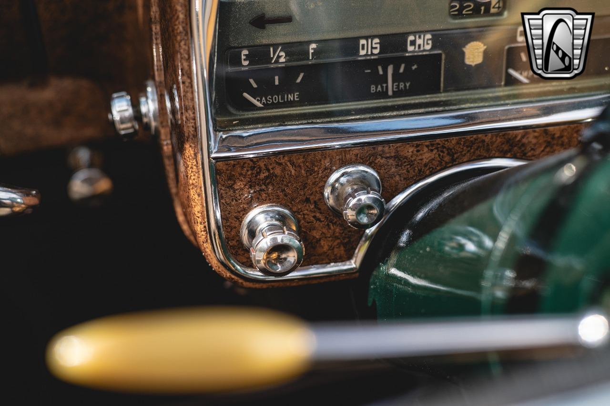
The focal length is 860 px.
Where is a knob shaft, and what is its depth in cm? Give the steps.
Position in the image: (272, 239)
Endpoints: (259, 206), (287, 274)
Apparent span = √((287 − 259)² + (274 − 206)²) = 74 px
Actual span ≈ 3.1 cm
Distance from the camera = focal length × actual span / apparent span = 860 × 3.1 / 74 = 36.0 cm
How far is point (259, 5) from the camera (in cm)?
35.3
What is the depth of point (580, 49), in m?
0.395
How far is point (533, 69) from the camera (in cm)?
39.3
